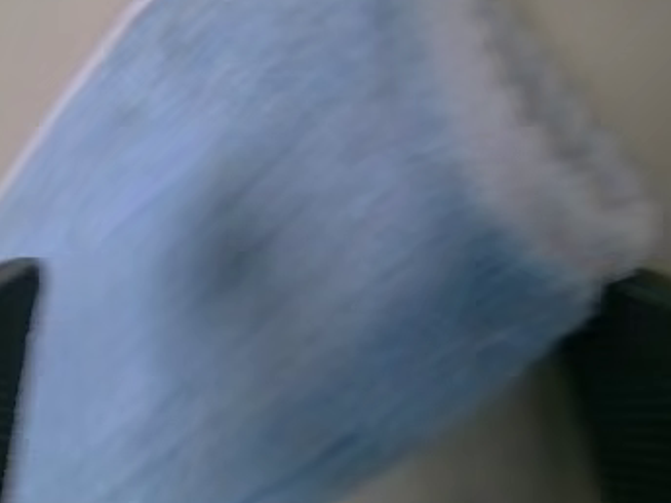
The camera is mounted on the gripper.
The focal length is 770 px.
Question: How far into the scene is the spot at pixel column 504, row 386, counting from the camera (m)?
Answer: 0.087 m

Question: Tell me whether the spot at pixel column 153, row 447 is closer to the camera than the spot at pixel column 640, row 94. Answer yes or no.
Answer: no

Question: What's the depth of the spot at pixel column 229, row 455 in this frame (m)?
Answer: 0.117 m

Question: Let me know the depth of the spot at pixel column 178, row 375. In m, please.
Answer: 0.131 m

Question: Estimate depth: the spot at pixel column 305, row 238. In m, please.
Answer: 0.110 m

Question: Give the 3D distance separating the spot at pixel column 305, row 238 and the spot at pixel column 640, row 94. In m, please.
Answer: 0.046 m

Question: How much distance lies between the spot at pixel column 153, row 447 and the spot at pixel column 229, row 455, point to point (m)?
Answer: 0.021 m

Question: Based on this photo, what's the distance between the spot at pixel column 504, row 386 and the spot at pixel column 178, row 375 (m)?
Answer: 0.063 m

